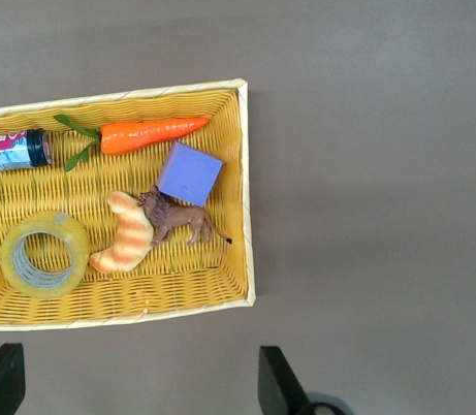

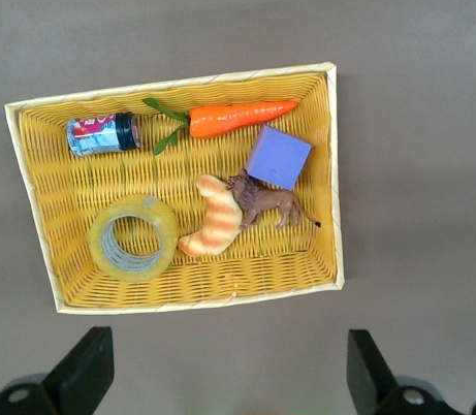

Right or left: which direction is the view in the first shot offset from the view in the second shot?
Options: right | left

right

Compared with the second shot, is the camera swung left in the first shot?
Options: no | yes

no

